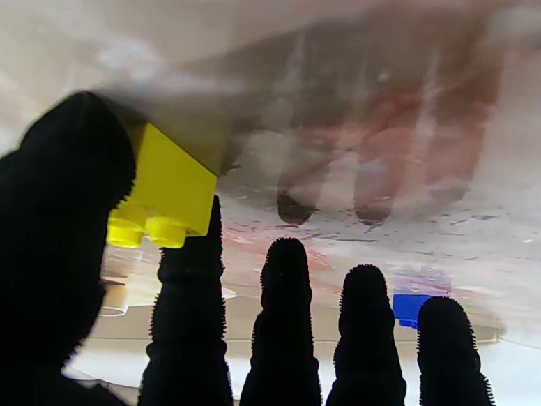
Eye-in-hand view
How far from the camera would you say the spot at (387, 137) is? approx. 8.4cm
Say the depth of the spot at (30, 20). approx. 6.5cm
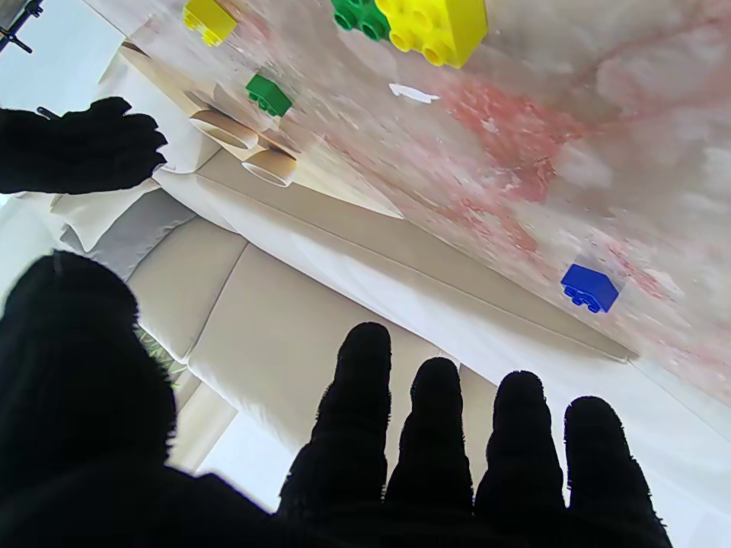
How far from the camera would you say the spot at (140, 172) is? approx. 32.4cm
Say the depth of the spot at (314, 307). approx. 61.5cm
